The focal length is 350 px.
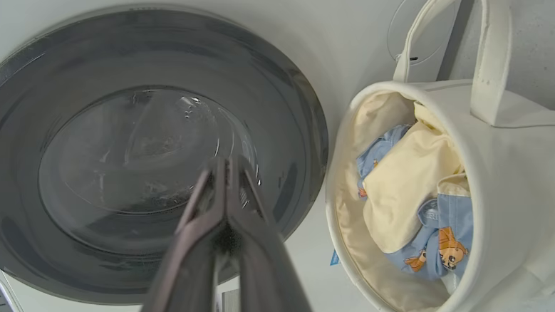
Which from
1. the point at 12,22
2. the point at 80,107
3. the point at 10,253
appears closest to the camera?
the point at 12,22

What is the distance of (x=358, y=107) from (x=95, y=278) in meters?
0.457

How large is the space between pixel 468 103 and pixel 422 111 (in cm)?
5.7

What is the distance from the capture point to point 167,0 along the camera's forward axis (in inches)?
13.92

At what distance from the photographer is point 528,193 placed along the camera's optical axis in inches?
13.46

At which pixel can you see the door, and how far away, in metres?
(138, 154), 0.483 metres

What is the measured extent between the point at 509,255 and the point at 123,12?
425 mm

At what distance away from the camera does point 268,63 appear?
38.8 centimetres

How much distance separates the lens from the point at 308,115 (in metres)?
0.452

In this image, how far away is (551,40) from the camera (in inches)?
16.82

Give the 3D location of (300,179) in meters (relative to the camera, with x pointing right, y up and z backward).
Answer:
(0.030, -0.032, -0.518)

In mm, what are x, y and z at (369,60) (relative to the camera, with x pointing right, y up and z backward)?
(123, 131, -485)

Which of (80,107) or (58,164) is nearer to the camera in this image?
(80,107)

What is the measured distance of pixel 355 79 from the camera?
0.495m

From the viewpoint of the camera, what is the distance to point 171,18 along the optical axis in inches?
12.66

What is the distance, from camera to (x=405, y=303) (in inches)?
18.96

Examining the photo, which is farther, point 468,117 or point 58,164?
point 58,164

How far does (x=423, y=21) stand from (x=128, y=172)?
1.395 feet
